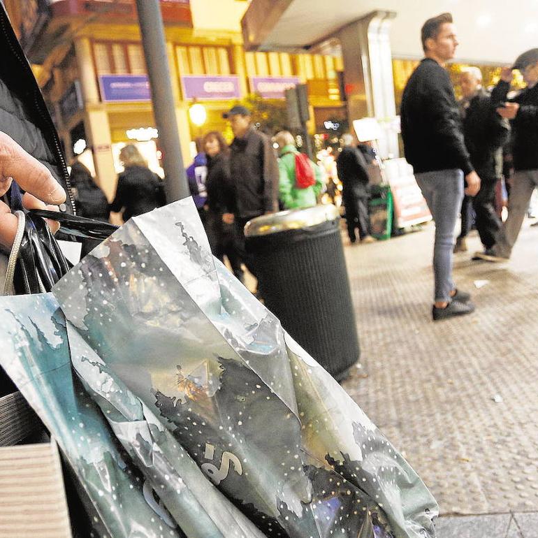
### Depth check: which is nearer the camera, the black trash bin or the jacket sleeve at pixel (447, 120)?
The black trash bin.

### Depth check: which is nearer the camera, the trash bin lid or the point at (88, 201)?
The trash bin lid.

### In this picture, how far from the camera is the point at (112, 403)? Report lengths in m.
~1.09 m.

